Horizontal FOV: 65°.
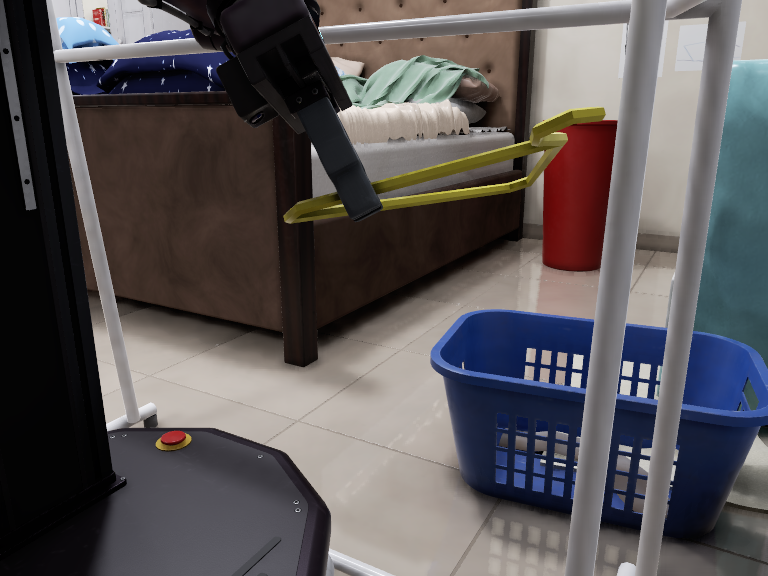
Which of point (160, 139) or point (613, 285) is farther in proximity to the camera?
point (160, 139)

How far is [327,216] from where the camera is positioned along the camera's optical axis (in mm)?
423

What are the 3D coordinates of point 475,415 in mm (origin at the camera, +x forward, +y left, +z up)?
(1078, -165, -230)

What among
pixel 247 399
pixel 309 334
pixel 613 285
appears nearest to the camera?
pixel 613 285

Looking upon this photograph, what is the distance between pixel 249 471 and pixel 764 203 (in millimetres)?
1135

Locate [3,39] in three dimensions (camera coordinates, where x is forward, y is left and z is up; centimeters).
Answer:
(55.2, 35.1, 22.9)

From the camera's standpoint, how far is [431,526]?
1059mm

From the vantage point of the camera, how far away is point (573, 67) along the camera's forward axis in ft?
10.551

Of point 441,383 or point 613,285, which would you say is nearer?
point 613,285

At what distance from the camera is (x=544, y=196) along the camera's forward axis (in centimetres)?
283.5

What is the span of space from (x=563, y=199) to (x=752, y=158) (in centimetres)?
150.1

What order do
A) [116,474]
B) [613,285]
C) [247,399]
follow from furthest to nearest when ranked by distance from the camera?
[247,399], [116,474], [613,285]

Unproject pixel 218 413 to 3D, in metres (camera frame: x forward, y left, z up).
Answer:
(1.462, 0.405, -0.307)

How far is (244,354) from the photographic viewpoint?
1825mm

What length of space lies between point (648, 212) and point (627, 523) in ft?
8.227

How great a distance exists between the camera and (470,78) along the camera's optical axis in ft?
9.831

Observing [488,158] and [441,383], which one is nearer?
[488,158]

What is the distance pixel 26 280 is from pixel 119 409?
38.37 inches

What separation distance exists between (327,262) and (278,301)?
19.3cm

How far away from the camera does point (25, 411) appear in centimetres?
62.4

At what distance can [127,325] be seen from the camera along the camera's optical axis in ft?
6.818

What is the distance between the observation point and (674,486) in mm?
986

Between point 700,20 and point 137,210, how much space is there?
2716 mm
